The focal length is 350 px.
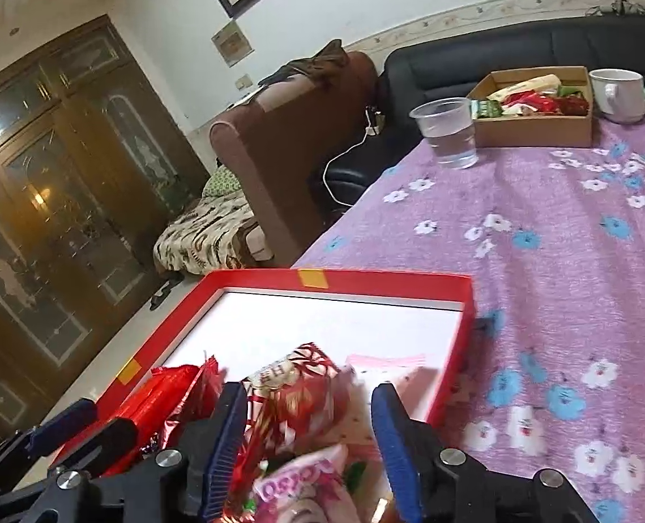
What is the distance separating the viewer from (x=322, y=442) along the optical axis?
152 mm

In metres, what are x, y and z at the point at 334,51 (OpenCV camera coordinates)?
(0.066, -0.944, 1.356)

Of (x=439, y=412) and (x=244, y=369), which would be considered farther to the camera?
(x=244, y=369)

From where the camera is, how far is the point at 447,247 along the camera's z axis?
272mm

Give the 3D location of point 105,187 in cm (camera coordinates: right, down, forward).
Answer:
(-182.1, -68.4, 250.8)

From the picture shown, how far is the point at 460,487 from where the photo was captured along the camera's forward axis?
0.060 meters

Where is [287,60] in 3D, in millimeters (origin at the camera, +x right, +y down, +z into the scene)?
(-206, -1304, 1970)

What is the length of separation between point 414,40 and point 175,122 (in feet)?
7.779

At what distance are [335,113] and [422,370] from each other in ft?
4.669

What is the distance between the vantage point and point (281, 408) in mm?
152

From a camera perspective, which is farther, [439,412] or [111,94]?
[111,94]

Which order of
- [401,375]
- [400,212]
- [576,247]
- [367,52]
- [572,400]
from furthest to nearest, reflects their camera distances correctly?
[367,52] → [400,212] → [576,247] → [401,375] → [572,400]

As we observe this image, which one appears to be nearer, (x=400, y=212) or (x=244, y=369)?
(x=244, y=369)

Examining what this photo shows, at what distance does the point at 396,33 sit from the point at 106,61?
2.582m

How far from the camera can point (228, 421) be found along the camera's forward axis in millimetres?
89

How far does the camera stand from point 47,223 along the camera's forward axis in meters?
2.140

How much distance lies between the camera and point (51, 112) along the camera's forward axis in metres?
2.065

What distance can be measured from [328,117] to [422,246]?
49.94 inches

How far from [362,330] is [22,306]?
2967 mm

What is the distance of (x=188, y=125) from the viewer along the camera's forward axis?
9.682ft

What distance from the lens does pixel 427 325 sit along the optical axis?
0.682 ft

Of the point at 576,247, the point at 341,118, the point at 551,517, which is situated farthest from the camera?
the point at 341,118

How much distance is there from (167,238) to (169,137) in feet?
3.972
